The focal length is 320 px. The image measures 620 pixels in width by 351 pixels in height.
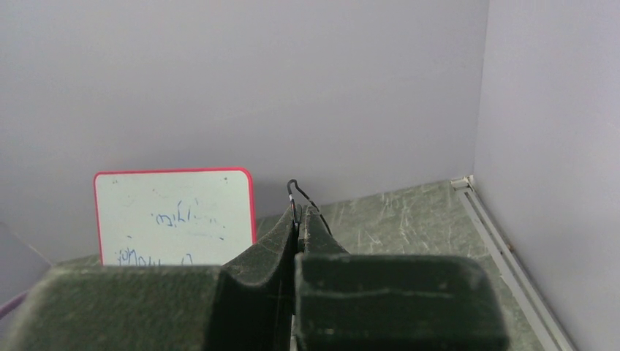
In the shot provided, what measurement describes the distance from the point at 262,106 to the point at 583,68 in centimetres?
50.5

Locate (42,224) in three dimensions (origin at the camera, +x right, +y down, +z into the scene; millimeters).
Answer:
(-717, 134, 824)

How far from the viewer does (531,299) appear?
0.544 metres

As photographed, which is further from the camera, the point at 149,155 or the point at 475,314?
the point at 149,155

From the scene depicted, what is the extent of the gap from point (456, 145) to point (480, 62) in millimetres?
192

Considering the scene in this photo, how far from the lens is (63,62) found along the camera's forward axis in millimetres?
574

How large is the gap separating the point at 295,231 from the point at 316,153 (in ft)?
2.026

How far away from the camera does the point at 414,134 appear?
70.1 centimetres

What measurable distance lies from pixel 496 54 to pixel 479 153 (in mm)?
238

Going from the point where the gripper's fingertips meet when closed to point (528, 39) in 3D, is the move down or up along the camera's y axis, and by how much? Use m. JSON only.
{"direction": "up", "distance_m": 0.213}

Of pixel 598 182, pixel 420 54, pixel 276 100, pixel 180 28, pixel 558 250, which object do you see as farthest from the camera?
pixel 276 100

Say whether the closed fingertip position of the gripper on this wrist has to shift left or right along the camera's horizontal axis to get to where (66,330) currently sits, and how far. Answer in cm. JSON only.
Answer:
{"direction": "left", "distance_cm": 1.8}

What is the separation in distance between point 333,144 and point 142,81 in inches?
15.88

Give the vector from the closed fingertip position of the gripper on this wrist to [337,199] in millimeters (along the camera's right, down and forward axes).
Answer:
(61, 48, 661)

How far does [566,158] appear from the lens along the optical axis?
0.433 metres

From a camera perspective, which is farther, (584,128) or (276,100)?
(276,100)

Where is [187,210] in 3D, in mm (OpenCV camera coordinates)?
(-245, 69, 605)

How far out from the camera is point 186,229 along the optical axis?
2.006 feet

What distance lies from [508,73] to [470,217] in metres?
0.306

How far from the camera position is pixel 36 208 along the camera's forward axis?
0.787m

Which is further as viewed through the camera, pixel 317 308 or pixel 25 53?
pixel 25 53

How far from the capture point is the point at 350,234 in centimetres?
72.8

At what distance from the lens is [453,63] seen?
603 mm

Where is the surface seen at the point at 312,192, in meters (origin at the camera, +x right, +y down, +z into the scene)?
(-0.008, 0.047, 0.793)

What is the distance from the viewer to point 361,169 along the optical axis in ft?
2.472

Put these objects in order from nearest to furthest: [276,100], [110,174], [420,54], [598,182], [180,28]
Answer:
[598,182], [180,28], [420,54], [276,100], [110,174]

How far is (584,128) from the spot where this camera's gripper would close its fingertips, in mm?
420
